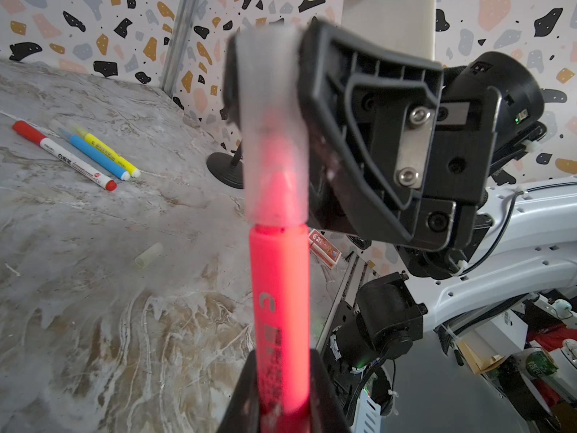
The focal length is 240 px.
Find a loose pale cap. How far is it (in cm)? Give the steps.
Pixel: (149, 254)
Opposite edges: (137, 265), (161, 244)
Size in pixels = √((161 - 137)² + (265 - 244)²) = 32 px
True size ≈ 4.1 cm
Depth = focal length · true size / size in pixels = 240 · 4.1 / 32 = 30.7 cm
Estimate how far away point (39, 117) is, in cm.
38.4
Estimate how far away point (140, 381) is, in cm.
23.4
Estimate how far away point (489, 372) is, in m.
0.63
